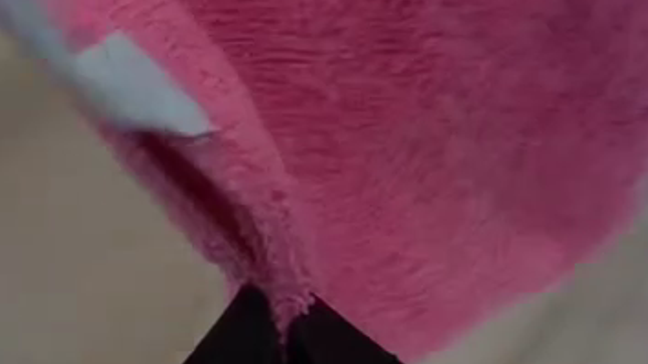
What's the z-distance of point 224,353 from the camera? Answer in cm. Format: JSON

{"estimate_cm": 7.3}

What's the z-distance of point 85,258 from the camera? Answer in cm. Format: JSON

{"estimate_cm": 23.0}

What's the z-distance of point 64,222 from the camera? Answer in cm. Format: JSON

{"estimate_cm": 22.9}

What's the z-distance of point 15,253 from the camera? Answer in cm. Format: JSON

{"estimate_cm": 21.6}

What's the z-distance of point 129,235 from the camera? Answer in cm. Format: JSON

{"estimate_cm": 24.2}

